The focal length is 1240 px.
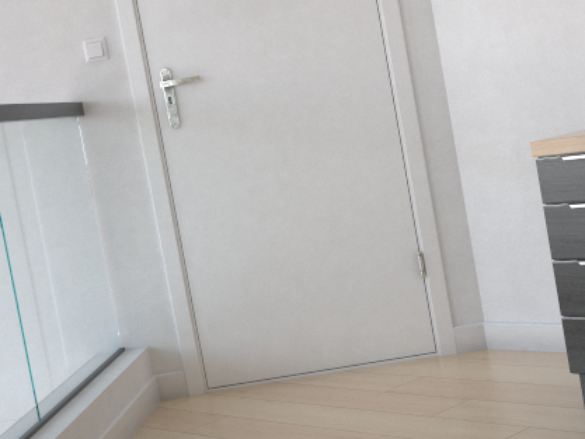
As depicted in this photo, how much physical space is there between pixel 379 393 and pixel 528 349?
58 centimetres

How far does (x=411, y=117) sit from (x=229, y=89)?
646 millimetres

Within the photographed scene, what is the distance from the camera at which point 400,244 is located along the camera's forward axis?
172 inches

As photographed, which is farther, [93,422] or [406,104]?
[406,104]

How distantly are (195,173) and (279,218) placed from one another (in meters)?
0.34

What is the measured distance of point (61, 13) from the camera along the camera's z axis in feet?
14.4

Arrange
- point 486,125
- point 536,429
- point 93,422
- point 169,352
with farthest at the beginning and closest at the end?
point 169,352 > point 486,125 > point 93,422 > point 536,429

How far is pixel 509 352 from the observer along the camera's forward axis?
13.9ft

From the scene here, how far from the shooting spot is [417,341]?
439cm

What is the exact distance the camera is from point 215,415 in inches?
162

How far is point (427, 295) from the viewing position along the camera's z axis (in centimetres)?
441

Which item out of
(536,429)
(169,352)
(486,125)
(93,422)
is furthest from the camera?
(169,352)

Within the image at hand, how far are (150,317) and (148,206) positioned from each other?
397mm

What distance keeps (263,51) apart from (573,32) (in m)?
1.10

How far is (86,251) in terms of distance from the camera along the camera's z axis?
4239mm

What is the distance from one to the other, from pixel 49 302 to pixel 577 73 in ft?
5.80

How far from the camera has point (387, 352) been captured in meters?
4.41

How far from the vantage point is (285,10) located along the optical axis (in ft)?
14.2

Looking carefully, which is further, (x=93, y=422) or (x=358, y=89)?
(x=358, y=89)

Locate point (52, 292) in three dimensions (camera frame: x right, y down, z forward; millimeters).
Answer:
(-724, 220, 3798)

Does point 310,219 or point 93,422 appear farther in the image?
point 310,219

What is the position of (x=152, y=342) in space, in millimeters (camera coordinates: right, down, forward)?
(-500, 441, 4482)

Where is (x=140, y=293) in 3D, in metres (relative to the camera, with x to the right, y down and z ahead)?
(-0.54, 0.26, 4.47)
